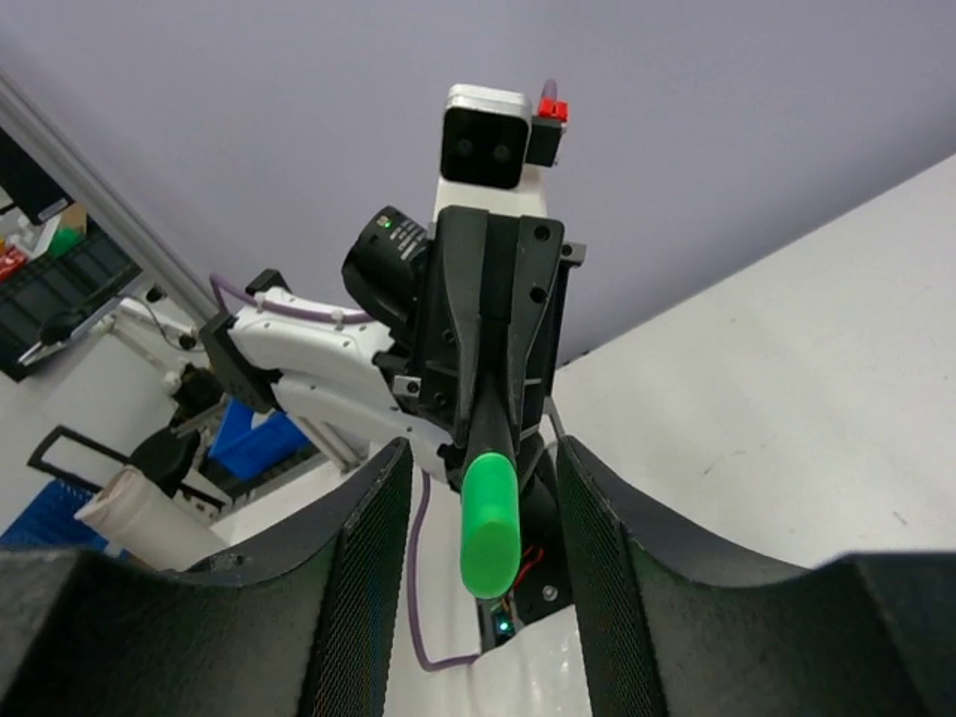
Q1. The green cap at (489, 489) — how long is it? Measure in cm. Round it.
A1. 4 cm.

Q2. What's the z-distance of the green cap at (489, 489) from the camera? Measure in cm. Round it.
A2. 16 cm.

